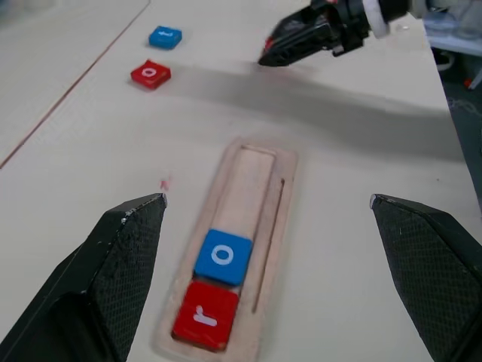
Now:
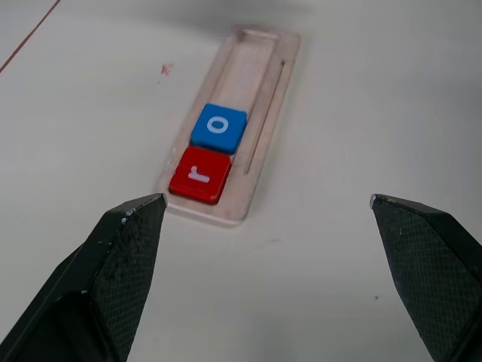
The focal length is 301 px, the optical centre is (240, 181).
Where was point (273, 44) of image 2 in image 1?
[272, 159]
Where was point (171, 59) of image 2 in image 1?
[171, 174]
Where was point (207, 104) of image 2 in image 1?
[210, 229]
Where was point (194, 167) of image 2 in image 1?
[199, 307]
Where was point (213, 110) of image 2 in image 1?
[217, 237]
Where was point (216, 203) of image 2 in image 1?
[224, 351]
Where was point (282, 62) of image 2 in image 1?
[282, 181]
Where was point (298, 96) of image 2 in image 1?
[300, 218]
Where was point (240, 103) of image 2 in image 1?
[243, 227]
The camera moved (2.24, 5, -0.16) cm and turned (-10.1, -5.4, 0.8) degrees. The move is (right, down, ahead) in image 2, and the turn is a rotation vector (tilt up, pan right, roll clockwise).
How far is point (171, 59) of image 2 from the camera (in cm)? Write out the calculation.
Match in image 1: (171, 174)
Lens distortion: small
Without the rotation = (171, 174) rotated by (10.1, 5.4, -0.8) degrees = (199, 121)
Shift in y = 121 - 59 = 62 px
Pixels from centre = 121 - 181 = -60 px
Depth = (focal length × move down - pixels from centre × move ahead) / shift = (301 × 5 - (-60) × (-0.16)) / 62 = (1505 - 9.6) / 62 = 1495.4 / 62 = 24.1 cm
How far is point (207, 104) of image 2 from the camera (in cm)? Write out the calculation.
Match in image 1: (210, 229)
Lens distortion: small
Without the rotation = (210, 229) rotated by (10.1, 5.4, -0.8) degrees = (239, 176)
Shift in y = 176 - 104 = 72 px
Pixels from centre = 176 - 181 = -5 px
Depth = (focal length × move down - pixels from centre × move ahead) / shift = (301 × 5 - (-5) × (-0.16)) / 72 = (1505 - 0.8) / 72 = 1504.2 / 72 = 20.9 cm
